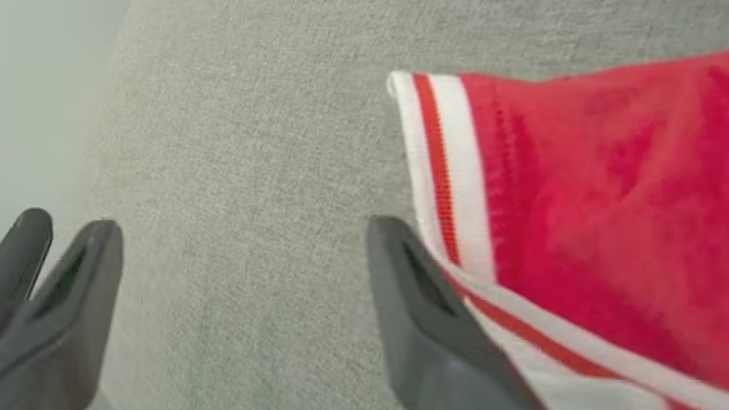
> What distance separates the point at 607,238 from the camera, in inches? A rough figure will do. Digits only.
5
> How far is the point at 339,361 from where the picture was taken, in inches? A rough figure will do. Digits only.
8
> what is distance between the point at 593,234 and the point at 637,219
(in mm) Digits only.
8
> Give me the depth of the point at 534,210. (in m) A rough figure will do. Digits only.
0.14
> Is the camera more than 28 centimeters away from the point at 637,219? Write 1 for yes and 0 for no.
0
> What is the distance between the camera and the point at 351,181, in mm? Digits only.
216
